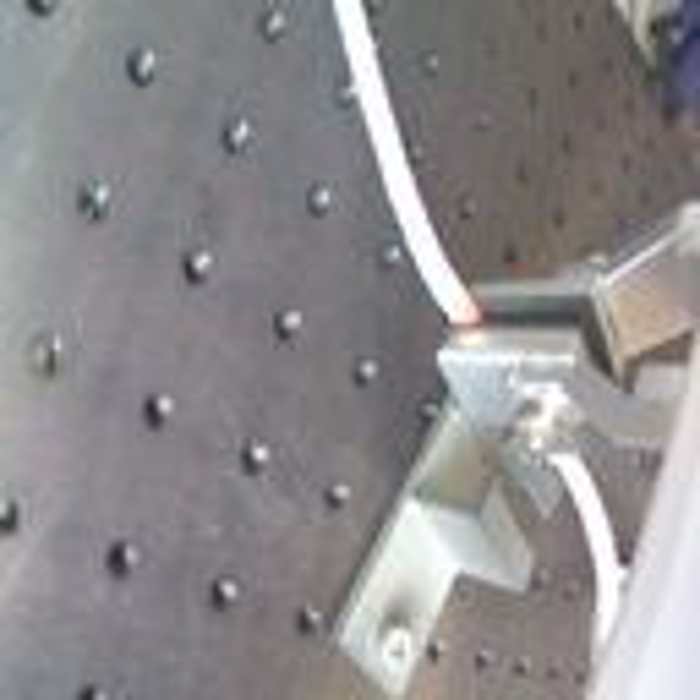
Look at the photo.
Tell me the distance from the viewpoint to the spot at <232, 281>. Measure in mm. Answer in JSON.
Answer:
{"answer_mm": 120}
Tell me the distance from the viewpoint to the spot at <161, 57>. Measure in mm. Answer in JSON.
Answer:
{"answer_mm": 110}
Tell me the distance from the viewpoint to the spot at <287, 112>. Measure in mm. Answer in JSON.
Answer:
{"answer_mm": 129}
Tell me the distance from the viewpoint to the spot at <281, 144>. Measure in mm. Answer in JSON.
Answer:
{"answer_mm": 128}
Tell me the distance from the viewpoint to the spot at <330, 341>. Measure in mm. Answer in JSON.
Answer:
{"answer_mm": 136}
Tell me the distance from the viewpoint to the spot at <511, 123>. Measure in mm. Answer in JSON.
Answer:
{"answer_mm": 180}
